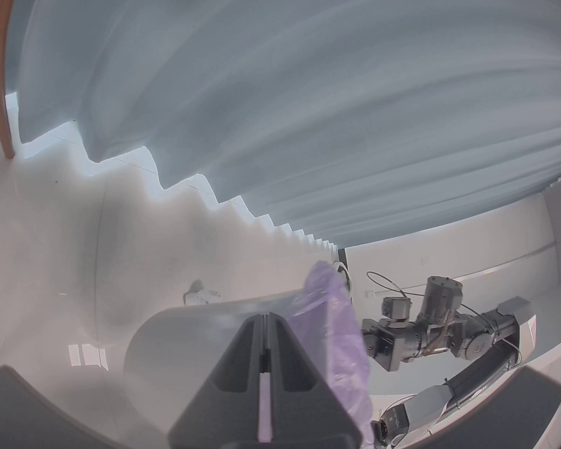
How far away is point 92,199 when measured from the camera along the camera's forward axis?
0.31 meters

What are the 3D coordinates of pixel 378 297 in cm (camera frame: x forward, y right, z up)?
(194.8, 111.6, -81.7)

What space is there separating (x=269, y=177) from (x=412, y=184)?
57.8cm

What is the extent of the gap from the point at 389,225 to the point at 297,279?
79.3 centimetres

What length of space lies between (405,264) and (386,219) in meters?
1.04

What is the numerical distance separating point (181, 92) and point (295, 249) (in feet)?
3.54

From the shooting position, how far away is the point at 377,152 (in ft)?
1.60

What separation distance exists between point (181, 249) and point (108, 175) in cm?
30.3

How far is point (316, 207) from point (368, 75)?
625mm

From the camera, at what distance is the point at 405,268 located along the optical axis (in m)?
1.82

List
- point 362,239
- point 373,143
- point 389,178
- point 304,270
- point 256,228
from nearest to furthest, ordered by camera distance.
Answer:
point 373,143
point 389,178
point 256,228
point 304,270
point 362,239

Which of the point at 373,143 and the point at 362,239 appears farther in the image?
the point at 362,239

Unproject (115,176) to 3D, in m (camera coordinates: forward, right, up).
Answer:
(0.366, -0.419, 0.123)

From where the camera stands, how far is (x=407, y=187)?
0.70 m

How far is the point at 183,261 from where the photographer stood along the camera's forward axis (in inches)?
20.95

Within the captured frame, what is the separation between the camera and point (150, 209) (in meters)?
0.45

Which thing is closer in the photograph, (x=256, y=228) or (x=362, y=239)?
(x=256, y=228)

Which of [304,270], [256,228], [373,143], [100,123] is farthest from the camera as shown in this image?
[304,270]

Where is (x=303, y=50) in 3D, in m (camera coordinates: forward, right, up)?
(0.246, 0.046, 0.292)

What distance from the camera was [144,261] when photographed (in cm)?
40.7

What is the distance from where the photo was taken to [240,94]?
32.2 centimetres

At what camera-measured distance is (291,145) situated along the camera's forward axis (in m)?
0.52

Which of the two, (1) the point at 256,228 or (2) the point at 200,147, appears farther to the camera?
(1) the point at 256,228
